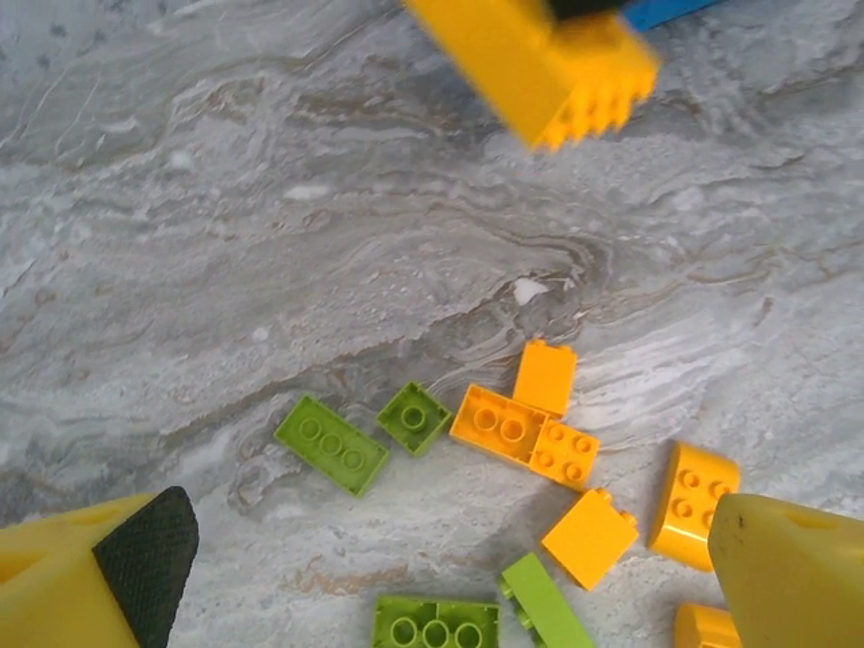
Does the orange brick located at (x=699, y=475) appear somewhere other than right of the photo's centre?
No.
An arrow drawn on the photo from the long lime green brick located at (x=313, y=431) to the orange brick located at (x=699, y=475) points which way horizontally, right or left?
Right.
